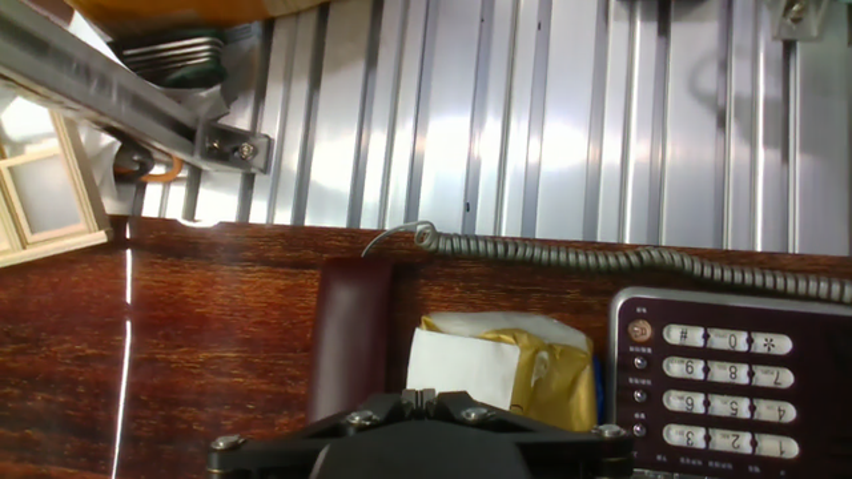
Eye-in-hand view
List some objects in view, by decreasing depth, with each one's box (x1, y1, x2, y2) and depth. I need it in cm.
- wooden frame: [0, 112, 112, 267], 41.0 cm
- coiled grey cord: [363, 221, 852, 305], 38.8 cm
- yellow packet: [421, 313, 598, 431], 30.1 cm

